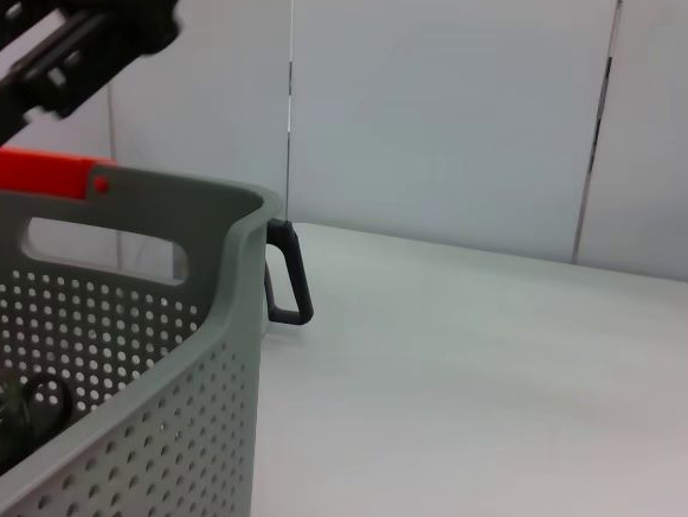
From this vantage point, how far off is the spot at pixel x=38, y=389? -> About 45.4 centimetres.
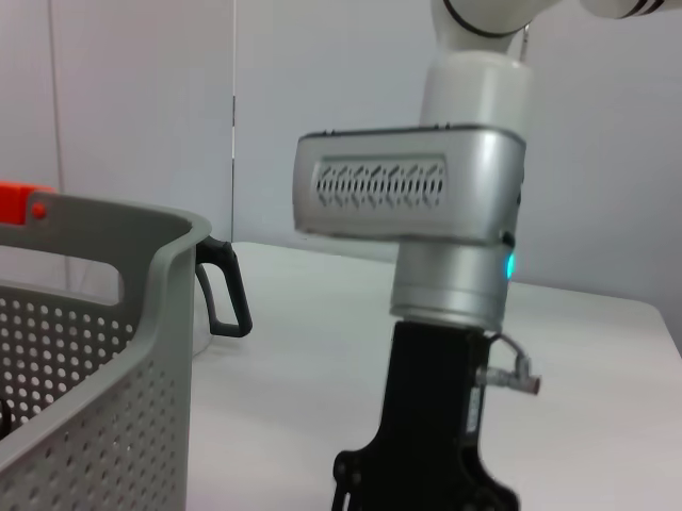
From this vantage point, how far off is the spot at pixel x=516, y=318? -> About 75.6 centimetres.
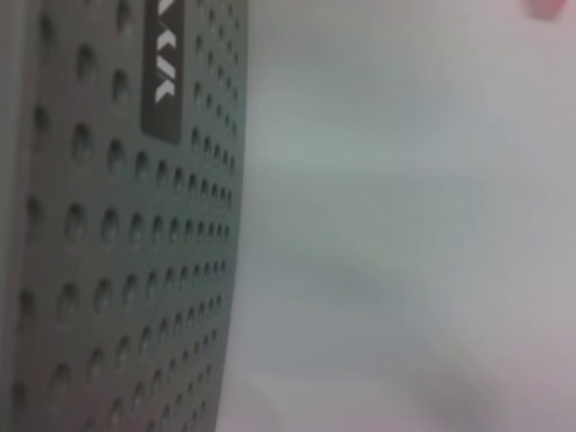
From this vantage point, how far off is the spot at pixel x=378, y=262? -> About 19.2 centimetres.
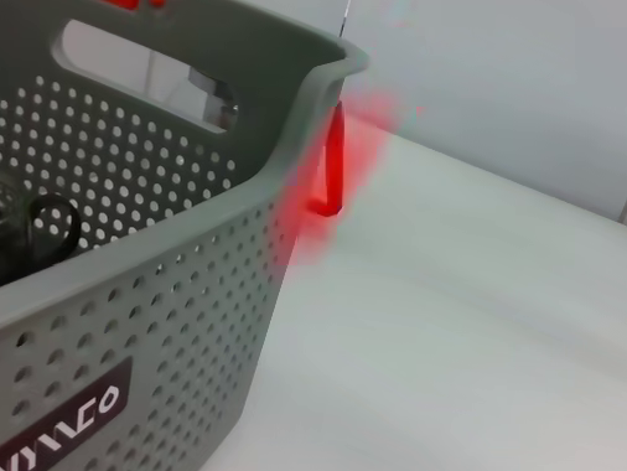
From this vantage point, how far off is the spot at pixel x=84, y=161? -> About 41.2 centimetres.
